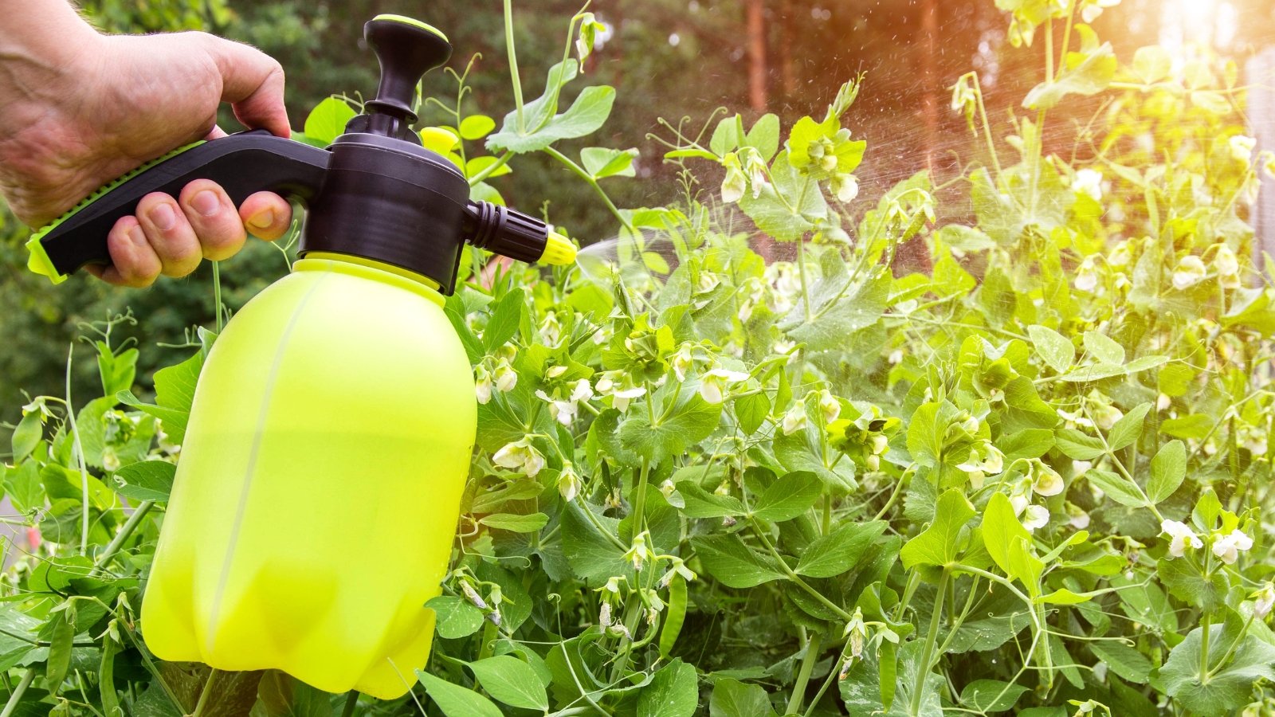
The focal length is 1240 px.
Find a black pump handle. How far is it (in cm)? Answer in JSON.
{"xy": [174, 174], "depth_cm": 55.7}
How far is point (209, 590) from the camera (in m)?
0.49
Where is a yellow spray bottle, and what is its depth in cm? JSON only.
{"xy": [324, 398], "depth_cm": 49.2}
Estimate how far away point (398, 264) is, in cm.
52.7
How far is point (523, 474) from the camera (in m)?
0.55
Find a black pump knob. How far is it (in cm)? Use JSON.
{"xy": [403, 60], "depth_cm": 55.0}
